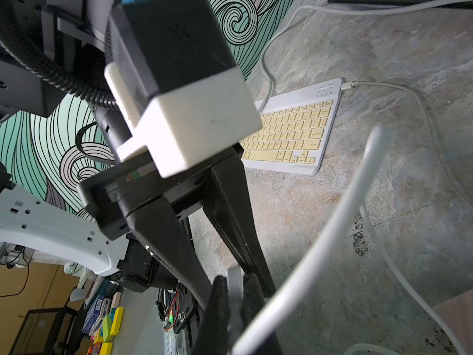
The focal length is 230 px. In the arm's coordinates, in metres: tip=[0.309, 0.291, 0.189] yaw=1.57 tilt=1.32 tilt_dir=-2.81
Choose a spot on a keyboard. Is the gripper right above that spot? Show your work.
Keyboard: at (287, 146)
Going straight down, the gripper lands at: (421, 328)
Error right in the picture ≈ -0.092 m
Error up in the picture ≈ 0.241 m
Picture right, in the arm's axes = (cos(yaw), sin(yaw)) = (cos(1.57), sin(1.57)) = (0.001, 1.000)
Picture up, in the arm's axes = (-sin(yaw), cos(yaw)) = (-1.000, 0.001)
Move = error right * picture right + error up * picture up = -0.092 * (0.001, 1.000) + 0.241 * (-1.000, 0.001) = (-0.241, -0.092) m
Goal = tip + move = (0.309, 0.291) + (-0.241, -0.092) = (0.068, 0.199) m
Distance to move = sqrt((-0.241)^2 + (-0.092)^2) = 0.258 m
Lined up (within 0.02 m)? 0.258 >= 0.02, so no
